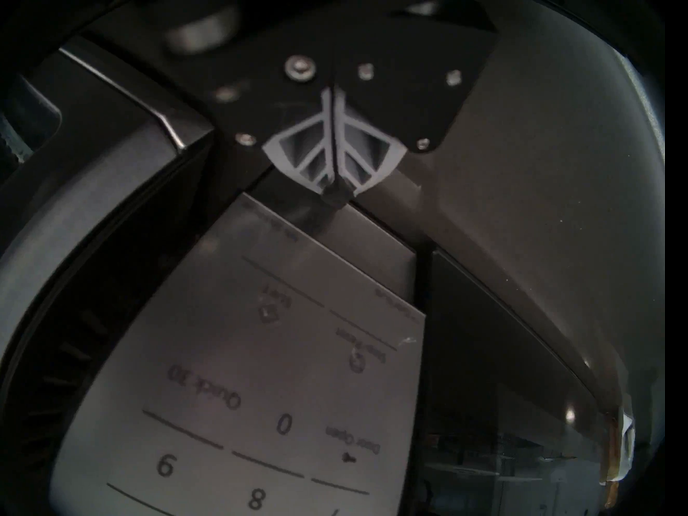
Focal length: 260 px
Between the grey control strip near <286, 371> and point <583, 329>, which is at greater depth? point <583, 329>
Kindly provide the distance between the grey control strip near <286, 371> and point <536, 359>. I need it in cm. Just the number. 17.1
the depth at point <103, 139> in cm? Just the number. 6.1
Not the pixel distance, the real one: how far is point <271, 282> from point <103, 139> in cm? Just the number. 6.8
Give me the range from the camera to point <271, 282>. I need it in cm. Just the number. 7.2
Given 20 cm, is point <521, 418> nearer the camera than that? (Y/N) Y.
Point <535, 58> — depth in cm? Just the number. 6.7
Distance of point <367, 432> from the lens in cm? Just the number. 6.7
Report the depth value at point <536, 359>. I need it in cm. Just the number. 14.7
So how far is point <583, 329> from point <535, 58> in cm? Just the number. 19.2
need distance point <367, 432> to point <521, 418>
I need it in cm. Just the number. 10.4
